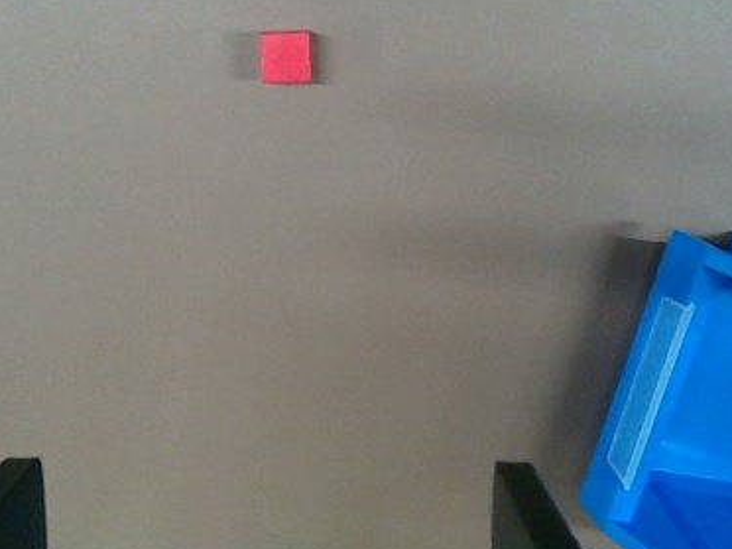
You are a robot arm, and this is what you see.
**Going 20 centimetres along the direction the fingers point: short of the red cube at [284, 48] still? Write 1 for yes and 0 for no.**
1

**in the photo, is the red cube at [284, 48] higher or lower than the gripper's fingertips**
higher

